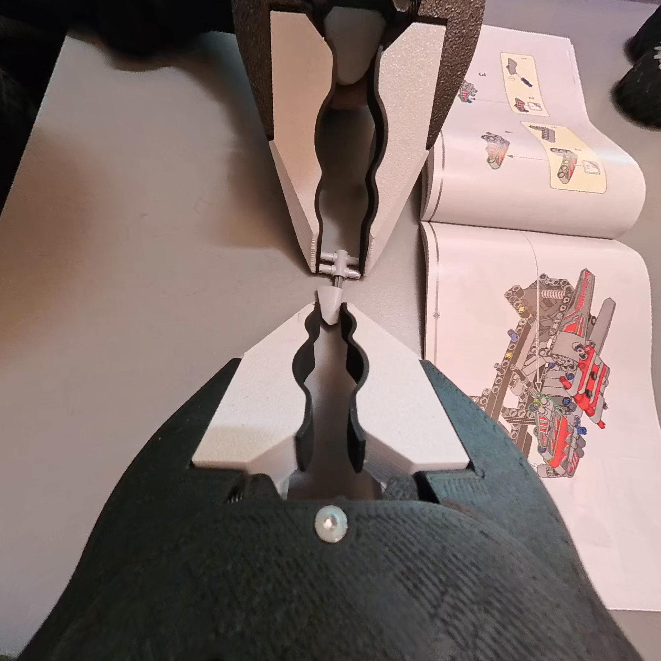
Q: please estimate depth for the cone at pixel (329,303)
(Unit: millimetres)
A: 152 millimeters
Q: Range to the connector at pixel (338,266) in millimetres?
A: 157 millimeters
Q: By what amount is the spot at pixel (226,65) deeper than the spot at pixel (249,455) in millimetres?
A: 136 millimeters
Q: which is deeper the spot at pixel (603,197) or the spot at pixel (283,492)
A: The spot at pixel (603,197)
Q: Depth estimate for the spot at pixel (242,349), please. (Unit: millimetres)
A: 147 millimeters
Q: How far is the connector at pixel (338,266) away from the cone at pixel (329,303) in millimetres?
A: 23 millimeters
